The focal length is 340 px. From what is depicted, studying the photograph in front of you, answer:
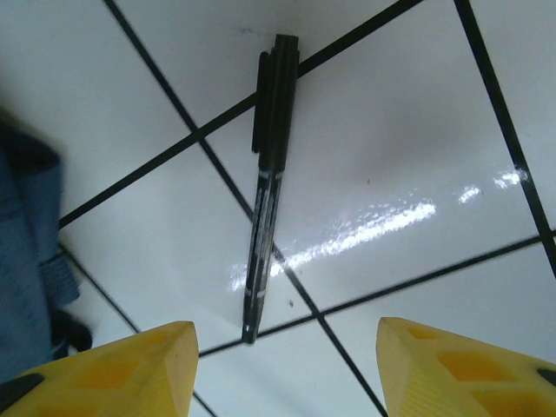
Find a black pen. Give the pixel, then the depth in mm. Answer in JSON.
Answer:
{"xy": [265, 182], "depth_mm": 135}

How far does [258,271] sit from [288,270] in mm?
14

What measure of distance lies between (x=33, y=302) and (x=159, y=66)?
10.9cm

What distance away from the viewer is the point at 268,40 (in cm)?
11.7

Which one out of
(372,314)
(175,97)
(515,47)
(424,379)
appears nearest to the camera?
(424,379)

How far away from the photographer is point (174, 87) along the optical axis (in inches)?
5.07

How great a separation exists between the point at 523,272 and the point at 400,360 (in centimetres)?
9.6

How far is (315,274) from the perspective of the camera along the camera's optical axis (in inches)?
6.10

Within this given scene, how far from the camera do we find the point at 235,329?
0.178m

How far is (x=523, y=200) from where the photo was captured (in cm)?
12.6

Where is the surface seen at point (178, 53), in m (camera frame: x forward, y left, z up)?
(0.123, 0.036, 0.057)

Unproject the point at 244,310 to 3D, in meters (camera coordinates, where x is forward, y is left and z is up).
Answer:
(0.168, 0.016, -0.048)

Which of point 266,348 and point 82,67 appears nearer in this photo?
point 82,67

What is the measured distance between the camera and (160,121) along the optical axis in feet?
0.444

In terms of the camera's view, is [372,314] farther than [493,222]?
Yes

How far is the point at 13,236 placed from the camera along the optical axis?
5.03 inches

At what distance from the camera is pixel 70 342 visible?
0.657ft

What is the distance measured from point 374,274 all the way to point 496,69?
88 millimetres
